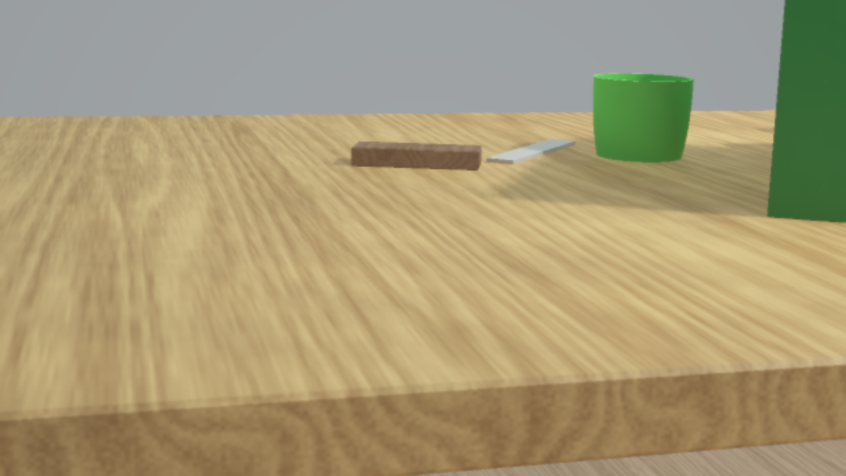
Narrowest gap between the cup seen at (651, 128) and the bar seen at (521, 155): 2.8 cm
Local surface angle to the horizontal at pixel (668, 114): 87 deg
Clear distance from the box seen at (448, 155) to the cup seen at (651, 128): 9.4 cm
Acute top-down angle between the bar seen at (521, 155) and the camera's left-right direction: 63 deg
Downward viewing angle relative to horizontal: 12 deg
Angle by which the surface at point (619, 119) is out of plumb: 4 deg
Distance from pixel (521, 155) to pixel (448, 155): 7.3 cm
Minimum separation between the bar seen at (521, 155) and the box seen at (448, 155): 0.9 cm
